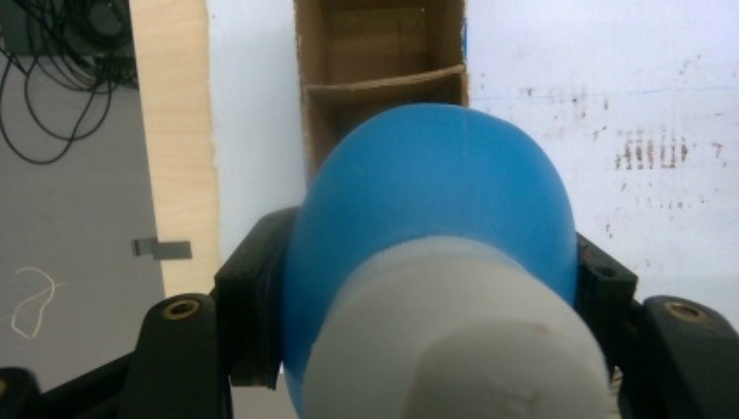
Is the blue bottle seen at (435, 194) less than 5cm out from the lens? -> no
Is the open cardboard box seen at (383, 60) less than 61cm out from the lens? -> yes
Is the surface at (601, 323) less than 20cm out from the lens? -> yes
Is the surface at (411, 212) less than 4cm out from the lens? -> no
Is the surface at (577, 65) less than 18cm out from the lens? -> no
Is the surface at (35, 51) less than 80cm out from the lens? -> no
